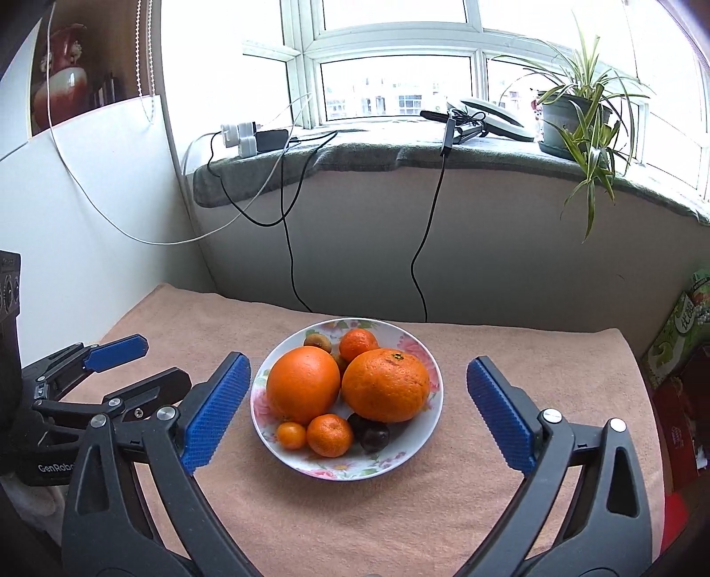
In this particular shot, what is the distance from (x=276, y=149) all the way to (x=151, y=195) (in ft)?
0.902

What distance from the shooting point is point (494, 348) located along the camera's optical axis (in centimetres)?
27.9

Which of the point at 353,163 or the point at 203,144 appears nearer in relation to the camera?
the point at 353,163

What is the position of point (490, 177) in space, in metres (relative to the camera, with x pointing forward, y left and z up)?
(0.332, -0.188, 0.144)

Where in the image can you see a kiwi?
[316,341]

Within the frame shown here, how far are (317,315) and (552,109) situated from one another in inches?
19.89

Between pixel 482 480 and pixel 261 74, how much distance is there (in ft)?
3.798

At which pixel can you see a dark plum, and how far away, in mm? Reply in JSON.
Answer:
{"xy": [374, 436], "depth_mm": 186}

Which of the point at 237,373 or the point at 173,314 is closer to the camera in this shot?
the point at 237,373

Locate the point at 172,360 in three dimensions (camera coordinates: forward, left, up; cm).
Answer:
(30.2, 25.4, -11.1)

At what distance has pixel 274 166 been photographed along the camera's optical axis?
400 mm

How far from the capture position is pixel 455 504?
0.152 metres

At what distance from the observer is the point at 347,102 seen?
1.000m

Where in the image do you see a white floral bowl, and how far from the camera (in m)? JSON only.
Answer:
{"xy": [415, 437], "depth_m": 0.188}

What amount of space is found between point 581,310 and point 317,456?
51.9 cm

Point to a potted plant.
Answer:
(573, 120)

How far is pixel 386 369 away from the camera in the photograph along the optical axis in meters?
0.197

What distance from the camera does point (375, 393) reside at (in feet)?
0.616

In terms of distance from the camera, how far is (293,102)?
0.938 m

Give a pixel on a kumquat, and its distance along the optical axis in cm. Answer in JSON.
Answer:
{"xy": [292, 435], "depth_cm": 18.3}

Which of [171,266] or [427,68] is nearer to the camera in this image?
[171,266]

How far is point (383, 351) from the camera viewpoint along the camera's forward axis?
222 mm
